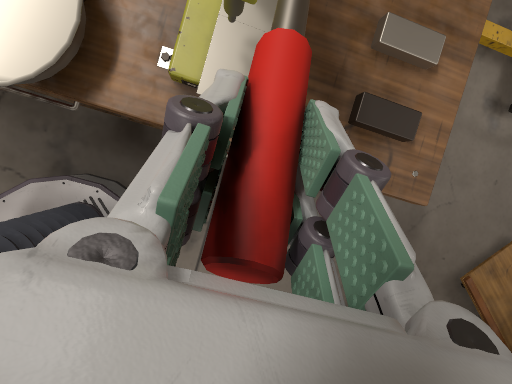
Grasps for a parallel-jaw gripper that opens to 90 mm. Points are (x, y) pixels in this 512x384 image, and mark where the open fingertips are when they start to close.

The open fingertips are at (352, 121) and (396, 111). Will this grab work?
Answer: No

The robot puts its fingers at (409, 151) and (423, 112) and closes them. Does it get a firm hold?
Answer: No

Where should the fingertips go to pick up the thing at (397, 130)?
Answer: [[375, 142], [393, 97]]

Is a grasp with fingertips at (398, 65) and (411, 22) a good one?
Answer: Yes

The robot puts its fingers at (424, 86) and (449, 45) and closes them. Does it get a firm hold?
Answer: No

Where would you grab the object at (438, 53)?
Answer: [[388, 65], [397, 13]]

